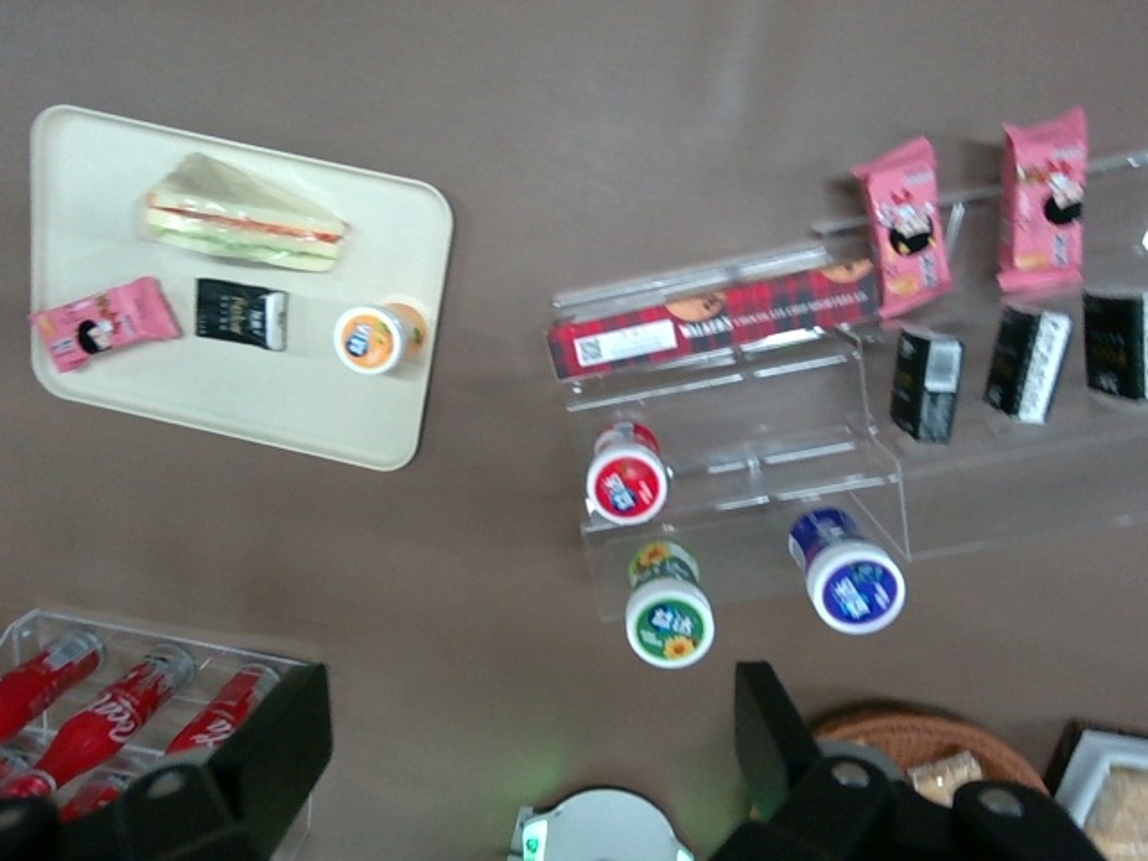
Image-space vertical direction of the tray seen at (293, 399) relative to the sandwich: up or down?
Down.
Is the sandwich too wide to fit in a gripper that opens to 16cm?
No.
